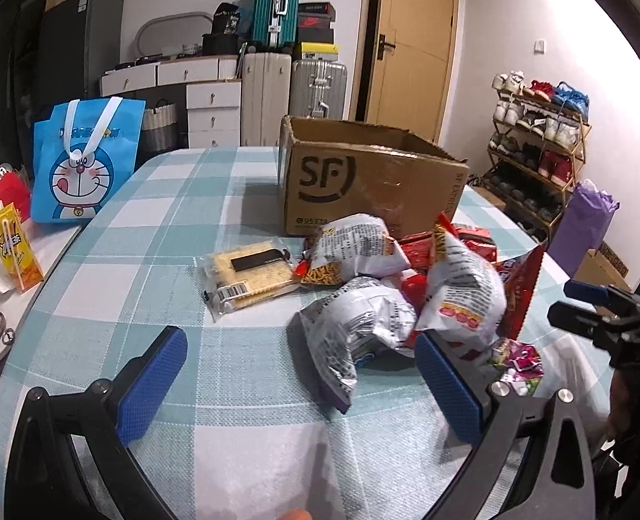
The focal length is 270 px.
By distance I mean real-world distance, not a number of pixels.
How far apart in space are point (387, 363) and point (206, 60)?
2.278 metres

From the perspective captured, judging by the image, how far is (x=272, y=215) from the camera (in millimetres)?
422

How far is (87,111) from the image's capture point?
0.384 meters

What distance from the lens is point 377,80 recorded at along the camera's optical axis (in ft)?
7.517

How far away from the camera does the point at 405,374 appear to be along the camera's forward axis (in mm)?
228

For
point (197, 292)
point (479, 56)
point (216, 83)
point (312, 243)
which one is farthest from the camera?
point (479, 56)

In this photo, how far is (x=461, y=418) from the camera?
0.065 meters

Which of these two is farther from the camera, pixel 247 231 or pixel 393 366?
pixel 247 231

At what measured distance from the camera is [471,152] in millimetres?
2505

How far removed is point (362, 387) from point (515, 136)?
8.330ft

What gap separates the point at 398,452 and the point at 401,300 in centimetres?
13.0

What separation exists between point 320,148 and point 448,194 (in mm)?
203

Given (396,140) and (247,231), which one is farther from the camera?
(396,140)

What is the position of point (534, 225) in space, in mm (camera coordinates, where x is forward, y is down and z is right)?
(1640, -251, 1692)

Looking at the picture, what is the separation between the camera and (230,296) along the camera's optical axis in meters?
0.252

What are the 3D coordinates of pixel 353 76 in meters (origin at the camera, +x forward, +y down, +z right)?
(2.330, -1.865, 0.375)

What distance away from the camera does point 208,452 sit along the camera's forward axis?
0.487ft

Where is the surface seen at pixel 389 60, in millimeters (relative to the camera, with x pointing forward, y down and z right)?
(2176, -2009, 753)

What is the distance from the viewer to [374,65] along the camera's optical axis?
218.4 centimetres

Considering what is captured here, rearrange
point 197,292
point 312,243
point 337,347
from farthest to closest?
point 312,243 > point 197,292 > point 337,347

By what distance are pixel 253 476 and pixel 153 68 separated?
239.0 centimetres

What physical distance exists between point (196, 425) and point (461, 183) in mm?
430

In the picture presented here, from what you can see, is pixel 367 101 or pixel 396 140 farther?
pixel 367 101
